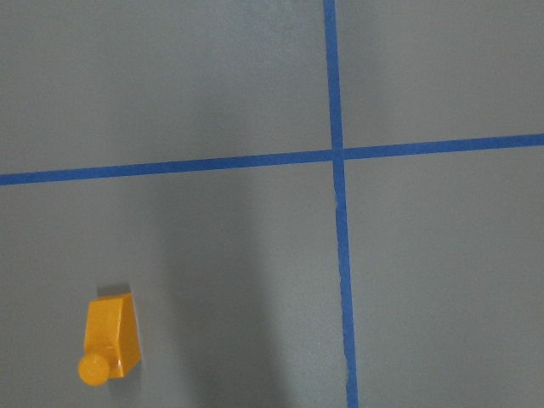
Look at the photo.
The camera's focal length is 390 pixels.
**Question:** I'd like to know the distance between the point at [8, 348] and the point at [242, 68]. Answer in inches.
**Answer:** 13.6 inches

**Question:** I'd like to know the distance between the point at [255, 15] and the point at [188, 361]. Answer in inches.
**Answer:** 12.6 inches

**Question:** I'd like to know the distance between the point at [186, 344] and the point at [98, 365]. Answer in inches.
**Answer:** 3.1 inches

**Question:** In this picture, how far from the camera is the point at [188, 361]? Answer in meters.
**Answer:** 0.366 meters

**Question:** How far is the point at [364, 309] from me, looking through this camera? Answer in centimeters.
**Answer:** 35.5 centimeters

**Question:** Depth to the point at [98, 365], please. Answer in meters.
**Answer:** 0.313 meters

